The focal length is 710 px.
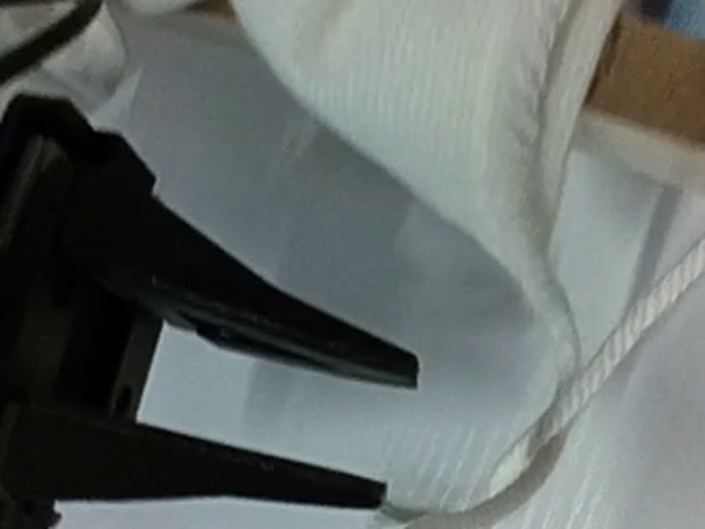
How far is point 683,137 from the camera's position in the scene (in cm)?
7.2

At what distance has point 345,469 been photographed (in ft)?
0.766

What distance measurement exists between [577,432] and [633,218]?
0.205ft

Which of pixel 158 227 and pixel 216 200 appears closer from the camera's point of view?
pixel 158 227

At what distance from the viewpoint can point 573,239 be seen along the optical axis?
20.0 cm

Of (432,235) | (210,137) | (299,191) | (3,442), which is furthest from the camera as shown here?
(210,137)

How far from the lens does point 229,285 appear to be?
0.467 feet

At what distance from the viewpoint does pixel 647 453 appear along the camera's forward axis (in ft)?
0.579

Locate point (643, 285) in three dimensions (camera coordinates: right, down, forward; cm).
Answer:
(8.0, 0.6, 18.6)

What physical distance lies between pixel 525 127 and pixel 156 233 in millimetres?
85

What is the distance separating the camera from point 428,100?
90mm

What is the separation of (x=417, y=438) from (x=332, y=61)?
0.493 feet

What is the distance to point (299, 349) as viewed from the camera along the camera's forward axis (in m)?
0.147

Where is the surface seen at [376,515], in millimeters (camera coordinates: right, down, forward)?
(7, 81, 220)

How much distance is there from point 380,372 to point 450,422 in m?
0.074

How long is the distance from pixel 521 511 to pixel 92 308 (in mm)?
130

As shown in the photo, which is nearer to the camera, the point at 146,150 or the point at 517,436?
the point at 517,436

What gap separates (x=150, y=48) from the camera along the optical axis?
350mm

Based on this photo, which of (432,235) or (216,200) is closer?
(432,235)

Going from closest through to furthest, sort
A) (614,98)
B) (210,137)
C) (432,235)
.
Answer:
(614,98) < (432,235) < (210,137)

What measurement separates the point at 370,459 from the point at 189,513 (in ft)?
0.307

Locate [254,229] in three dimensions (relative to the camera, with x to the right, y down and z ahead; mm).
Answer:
(-39, -14, 278)

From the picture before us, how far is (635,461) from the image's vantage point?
0.178 meters
